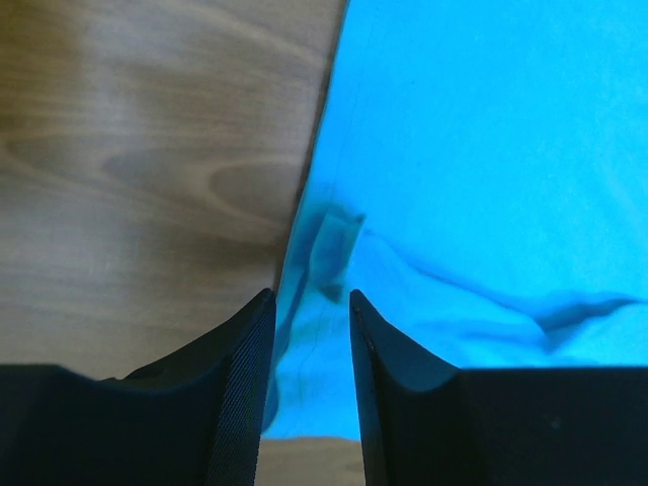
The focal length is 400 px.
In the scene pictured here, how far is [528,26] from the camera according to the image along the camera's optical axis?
16.6 centimetres

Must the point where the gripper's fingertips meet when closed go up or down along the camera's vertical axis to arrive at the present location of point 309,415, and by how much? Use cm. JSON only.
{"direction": "down", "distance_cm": 6.4}

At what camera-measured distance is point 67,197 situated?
0.136m

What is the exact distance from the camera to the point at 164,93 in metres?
0.134

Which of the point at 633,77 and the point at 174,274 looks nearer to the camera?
the point at 174,274

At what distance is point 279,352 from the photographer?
0.578ft

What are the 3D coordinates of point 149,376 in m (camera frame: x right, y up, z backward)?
(-0.032, -0.023, -0.070)

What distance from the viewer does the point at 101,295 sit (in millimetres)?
150

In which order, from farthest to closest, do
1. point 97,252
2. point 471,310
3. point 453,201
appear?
1. point 471,310
2. point 453,201
3. point 97,252

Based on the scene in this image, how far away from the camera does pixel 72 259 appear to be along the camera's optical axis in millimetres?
142

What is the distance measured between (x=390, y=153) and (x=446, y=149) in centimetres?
2.7

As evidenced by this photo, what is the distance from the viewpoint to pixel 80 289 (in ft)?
0.481

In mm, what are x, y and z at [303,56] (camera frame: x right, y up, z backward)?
(-9, 70, -144)

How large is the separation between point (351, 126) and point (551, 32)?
0.327 feet

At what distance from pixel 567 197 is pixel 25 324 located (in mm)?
249

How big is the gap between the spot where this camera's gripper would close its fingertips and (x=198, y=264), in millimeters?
47

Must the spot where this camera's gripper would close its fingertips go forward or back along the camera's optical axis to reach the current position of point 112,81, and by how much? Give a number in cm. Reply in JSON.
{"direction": "back", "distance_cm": 2.1}

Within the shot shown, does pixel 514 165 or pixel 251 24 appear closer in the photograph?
pixel 251 24

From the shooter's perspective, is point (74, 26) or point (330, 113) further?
point (330, 113)

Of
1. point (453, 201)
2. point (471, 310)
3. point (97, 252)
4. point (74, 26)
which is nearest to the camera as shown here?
point (74, 26)

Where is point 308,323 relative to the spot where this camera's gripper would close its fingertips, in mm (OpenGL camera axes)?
(-2, -15, -29)

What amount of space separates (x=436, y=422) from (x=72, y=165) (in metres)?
0.142

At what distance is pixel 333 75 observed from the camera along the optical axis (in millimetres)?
148

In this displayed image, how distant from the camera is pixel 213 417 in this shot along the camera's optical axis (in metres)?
0.070

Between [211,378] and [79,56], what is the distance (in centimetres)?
11.5

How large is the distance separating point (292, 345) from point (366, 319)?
0.249 feet

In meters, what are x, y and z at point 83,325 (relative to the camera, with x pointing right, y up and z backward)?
(-0.094, -0.030, -0.151)
